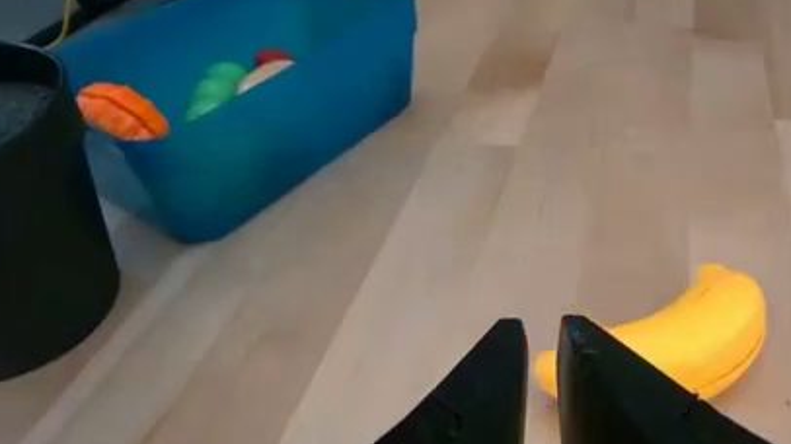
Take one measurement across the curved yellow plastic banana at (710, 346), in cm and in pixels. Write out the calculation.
True size ≈ 3.3 cm
Endpoints: (679, 300), (734, 380)
Size in the image = sqrt((734 - 679)^2 + (380 - 300)^2) = 97 px
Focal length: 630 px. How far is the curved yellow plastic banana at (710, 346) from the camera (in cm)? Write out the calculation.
Depth = focal length * true size / size in the image = 630 * 3.3 / 97 = 21.4 cm
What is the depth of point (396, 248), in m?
0.300
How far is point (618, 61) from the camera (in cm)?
43.0
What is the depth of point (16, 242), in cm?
22.0
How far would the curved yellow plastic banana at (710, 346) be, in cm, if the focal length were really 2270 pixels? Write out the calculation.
Depth = focal length * true size / size in the image = 2270 * 3.3 / 97 = 77.2 cm
